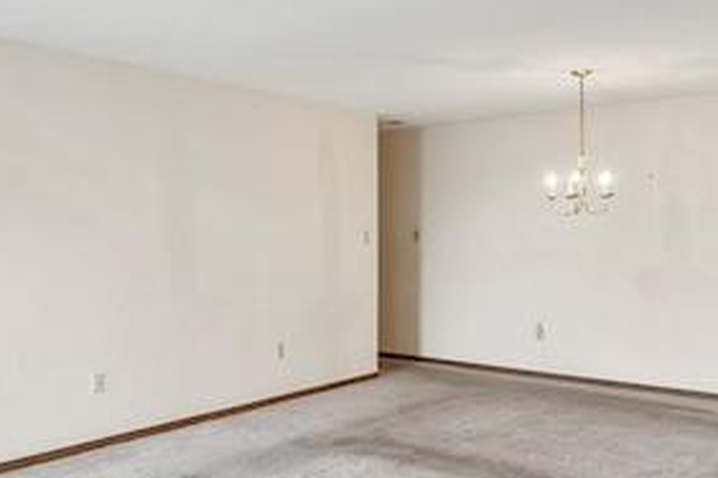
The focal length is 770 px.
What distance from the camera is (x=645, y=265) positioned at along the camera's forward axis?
6.59 m

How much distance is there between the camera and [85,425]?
4473 millimetres

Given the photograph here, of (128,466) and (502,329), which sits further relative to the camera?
(502,329)

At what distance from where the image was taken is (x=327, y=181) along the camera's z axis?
6.40m

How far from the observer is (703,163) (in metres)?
6.31

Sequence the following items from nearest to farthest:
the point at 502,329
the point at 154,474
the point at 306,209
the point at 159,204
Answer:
the point at 154,474 < the point at 159,204 < the point at 306,209 < the point at 502,329

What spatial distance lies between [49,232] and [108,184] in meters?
0.51

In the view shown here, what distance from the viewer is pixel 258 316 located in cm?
573

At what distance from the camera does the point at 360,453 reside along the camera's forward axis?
4574 millimetres

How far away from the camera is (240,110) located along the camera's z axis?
556 centimetres

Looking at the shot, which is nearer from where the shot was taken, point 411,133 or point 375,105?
point 375,105

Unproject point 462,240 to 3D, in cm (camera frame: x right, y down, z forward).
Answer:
(95, 1, 759)

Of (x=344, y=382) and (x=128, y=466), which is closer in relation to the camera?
(x=128, y=466)

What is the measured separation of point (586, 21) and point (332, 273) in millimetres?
3103

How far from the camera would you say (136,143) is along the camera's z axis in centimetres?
478

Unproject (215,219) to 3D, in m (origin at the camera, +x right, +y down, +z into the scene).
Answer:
(-1.04, -0.13, 5.34)

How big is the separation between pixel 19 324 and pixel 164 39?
70.8 inches

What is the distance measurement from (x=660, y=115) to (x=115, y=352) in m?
4.65

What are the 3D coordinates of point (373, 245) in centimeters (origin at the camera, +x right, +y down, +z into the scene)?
(9, 6, 694)

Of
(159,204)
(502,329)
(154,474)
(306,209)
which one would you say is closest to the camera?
(154,474)

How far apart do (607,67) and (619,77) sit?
372mm

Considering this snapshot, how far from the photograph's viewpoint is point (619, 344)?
672cm

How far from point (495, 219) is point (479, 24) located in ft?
11.4
